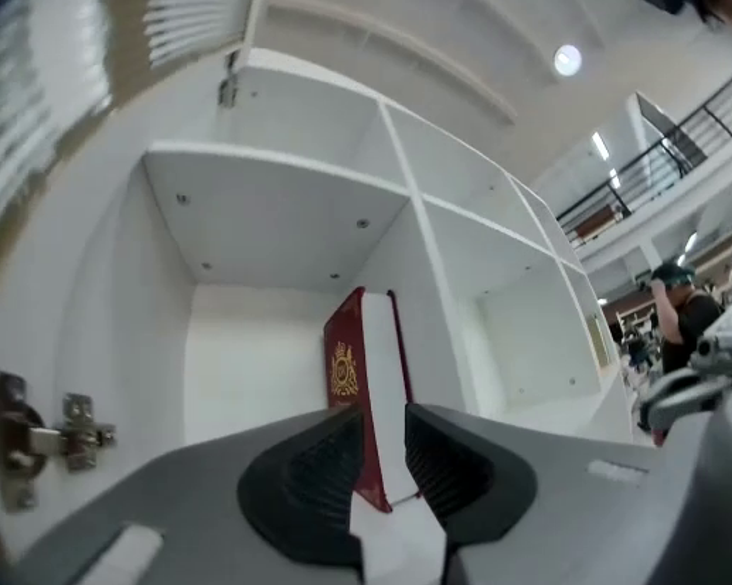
What's the as-the-crow-flies distance from the dark red book located at x=347, y=359 to the spot at pixel x=259, y=356? Tell me briefly. Answer: Somewhere around 0.162 metres.
For this image, is the dark red book located at x=347, y=359 less than 0.1 metres away from the camera? Answer: Nope
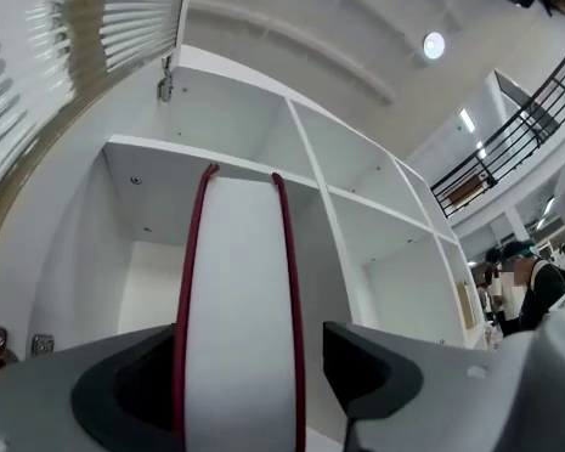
What's the as-the-crow-flies distance from the white shelf located at x=135, y=273 to the spot at pixel x=368, y=263? Tell me briefly. Answer: Somewhere around 0.626 metres.
For this image, is the spot at pixel x=297, y=135 less than 0.8 metres away from the camera? Answer: Yep
